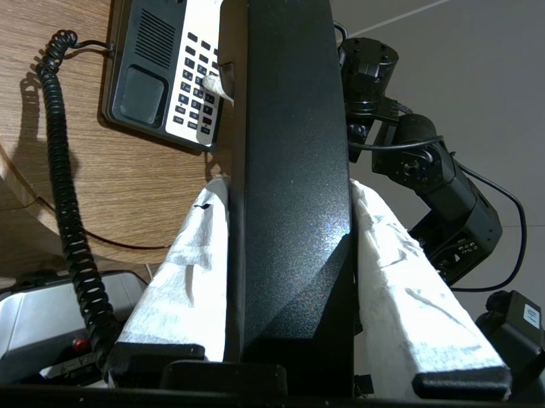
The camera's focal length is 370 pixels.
The camera is separated from the point at (466, 109) by 808 mm.
From where the picture was taken, the point at (476, 132) is about 797 mm away.
In the real scene, the point at (2, 192) and the point at (466, 109) are separated by 843 mm, point to point.
The point at (515, 160) has a depth from the camera of 753 mm.
The estimated depth of the point at (21, 368) from the camera is 606 mm.
As far as I can tell, the point at (2, 192) is 331 mm from the camera.
